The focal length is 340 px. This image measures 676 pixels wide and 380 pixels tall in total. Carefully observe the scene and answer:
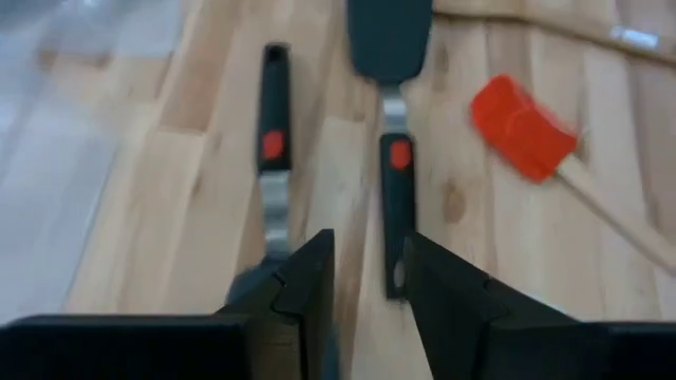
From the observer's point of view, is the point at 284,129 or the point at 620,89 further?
the point at 620,89

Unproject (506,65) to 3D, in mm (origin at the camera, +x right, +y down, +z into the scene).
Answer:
(150, -116, 307)

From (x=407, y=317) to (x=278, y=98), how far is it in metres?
0.18

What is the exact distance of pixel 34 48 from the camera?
0.931 ft

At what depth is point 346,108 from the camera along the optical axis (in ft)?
0.93

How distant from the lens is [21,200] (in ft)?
0.81

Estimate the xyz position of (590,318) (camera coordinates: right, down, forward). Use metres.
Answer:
(0.181, 0.090, 0.244)

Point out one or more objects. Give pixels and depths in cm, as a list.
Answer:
- black turner (273, 158): 23.5 cm

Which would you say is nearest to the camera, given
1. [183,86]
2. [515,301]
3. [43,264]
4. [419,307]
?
[515,301]

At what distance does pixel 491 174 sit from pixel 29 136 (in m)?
0.36

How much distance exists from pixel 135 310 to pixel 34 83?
8.11 inches

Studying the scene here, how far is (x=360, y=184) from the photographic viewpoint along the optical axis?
265mm

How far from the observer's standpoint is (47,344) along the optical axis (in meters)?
0.04

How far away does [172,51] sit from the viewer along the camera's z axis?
29.0 centimetres

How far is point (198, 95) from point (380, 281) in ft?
0.68

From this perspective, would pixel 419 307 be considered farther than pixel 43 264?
No

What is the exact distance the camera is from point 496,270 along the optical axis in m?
0.25

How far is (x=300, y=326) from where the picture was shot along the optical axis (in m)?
0.06
